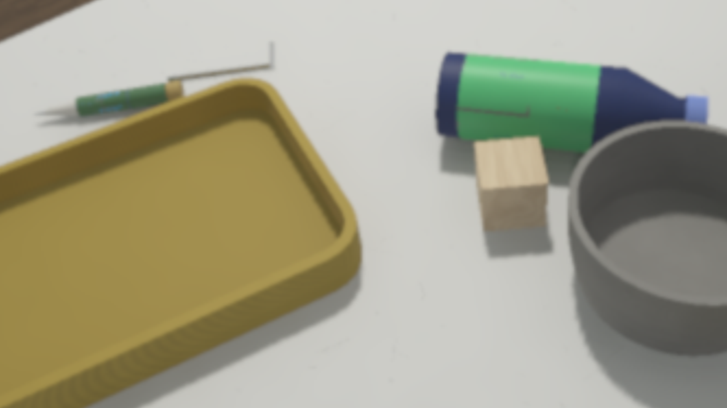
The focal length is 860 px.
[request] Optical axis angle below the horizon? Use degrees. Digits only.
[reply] 48
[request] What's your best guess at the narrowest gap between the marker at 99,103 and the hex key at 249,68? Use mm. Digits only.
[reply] 14
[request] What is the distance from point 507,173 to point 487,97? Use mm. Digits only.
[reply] 60
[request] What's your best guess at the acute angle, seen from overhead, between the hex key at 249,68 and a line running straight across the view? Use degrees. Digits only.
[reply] 5
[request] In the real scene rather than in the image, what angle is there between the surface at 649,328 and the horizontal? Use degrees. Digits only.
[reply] 82
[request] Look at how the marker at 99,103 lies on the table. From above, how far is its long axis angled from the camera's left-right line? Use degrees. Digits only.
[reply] 7
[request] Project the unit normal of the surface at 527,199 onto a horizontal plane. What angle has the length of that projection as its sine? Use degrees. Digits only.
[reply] 90
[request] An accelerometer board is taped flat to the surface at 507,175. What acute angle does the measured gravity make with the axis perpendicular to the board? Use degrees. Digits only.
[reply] 2
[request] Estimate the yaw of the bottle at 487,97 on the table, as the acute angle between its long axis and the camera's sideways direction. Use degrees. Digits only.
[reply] 16
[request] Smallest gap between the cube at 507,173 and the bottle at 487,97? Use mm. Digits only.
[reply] 13
